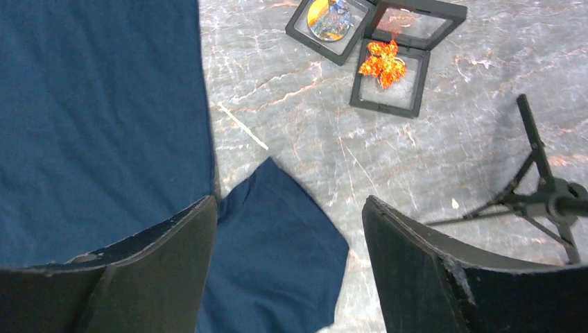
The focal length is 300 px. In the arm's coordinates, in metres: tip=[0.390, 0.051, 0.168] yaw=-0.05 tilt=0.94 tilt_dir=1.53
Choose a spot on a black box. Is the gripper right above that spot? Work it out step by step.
Black box: pixel (437, 16)
Spot straight below the gripper: (291, 192)
Error right in the image ~ 0.120 m
Error up in the image ~ 0.144 m
Image right, in the arm's axes = (cos(yaw), sin(yaw)) = (cos(-0.05), sin(-0.05)) = (0.999, -0.050)
Image up, in the arm's axes = (-sin(yaw), cos(yaw)) = (0.050, 0.999)
Move = error right * image right + error up * image up = 0.120 * (0.999, -0.050) + 0.144 * (0.050, 0.999) = (0.127, 0.138) m
Goal = tip + move = (0.390, 0.051) + (0.127, 0.138) = (0.517, 0.189) m
Length of the move = sqrt(0.127**2 + 0.138**2) = 0.188 m
Lined up (within 0.02 m)? 0.188 >= 0.02, so no
